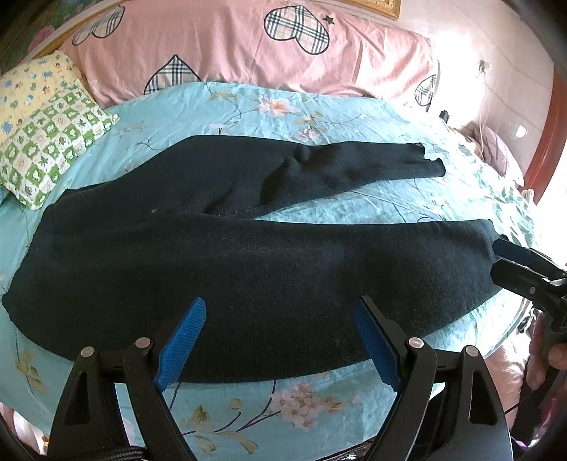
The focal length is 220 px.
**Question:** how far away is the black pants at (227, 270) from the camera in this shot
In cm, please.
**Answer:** 17.6 centimetres

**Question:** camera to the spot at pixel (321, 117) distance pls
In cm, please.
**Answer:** 43.6 centimetres

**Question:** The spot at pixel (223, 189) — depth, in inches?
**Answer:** 9.7 inches

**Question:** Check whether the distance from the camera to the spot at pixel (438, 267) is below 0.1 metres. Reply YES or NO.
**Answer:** NO

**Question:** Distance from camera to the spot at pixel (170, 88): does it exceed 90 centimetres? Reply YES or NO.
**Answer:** NO

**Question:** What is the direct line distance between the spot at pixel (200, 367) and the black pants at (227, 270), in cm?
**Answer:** 8.2 centimetres

